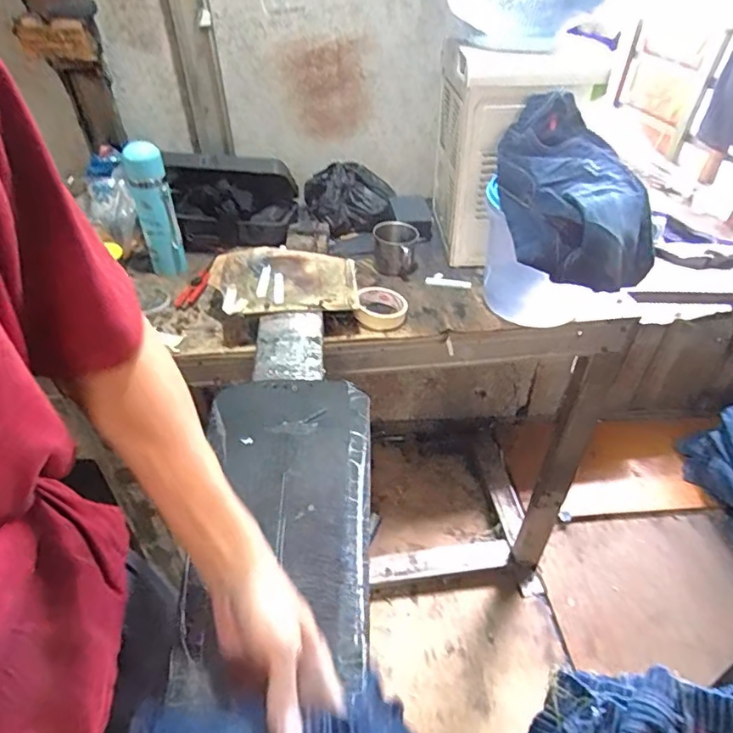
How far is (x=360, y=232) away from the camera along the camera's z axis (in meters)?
1.160

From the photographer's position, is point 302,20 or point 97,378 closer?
point 97,378

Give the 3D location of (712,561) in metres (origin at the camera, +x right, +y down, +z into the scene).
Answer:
(0.971, 0.547, 1.511)

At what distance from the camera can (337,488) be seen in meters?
0.590

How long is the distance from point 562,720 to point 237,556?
409 mm

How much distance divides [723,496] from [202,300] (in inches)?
63.36

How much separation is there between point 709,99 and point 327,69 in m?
1.892

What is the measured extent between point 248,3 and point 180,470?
1046 millimetres

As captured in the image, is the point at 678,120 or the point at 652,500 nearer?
the point at 652,500

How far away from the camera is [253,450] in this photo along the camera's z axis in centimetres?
63.4

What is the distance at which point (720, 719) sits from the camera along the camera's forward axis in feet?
1.721

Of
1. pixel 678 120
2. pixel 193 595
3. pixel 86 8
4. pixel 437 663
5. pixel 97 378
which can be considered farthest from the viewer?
pixel 678 120

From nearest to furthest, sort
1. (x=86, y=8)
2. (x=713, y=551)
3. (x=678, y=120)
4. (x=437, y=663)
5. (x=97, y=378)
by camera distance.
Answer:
(x=97, y=378), (x=86, y=8), (x=437, y=663), (x=713, y=551), (x=678, y=120)

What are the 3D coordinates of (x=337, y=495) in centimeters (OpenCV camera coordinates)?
(-3.2, 13.9, 58.4)

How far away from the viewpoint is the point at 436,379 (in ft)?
5.689

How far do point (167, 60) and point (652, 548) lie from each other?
5.750 ft

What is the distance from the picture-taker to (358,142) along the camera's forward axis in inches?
50.22

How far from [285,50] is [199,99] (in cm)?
21.9

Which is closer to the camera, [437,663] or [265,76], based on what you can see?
[265,76]

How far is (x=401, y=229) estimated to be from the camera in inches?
39.87

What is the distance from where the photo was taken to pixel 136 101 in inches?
46.49

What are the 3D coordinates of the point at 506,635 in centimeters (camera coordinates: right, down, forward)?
(36.0, 69.0, 137.8)

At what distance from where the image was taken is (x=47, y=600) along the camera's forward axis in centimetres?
39.3
